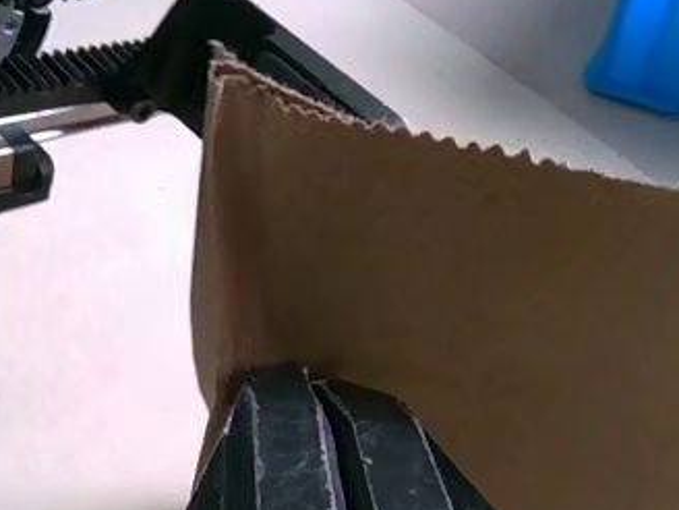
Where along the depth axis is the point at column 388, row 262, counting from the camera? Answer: I'd say 9 cm.
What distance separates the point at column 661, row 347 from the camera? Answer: The point at column 661, row 347 sits about 9 cm away.
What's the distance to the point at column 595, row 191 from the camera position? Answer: Close to 9 cm.
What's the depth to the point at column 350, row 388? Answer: Close to 9 cm.
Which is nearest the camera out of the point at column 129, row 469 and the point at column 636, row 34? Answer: the point at column 129, row 469
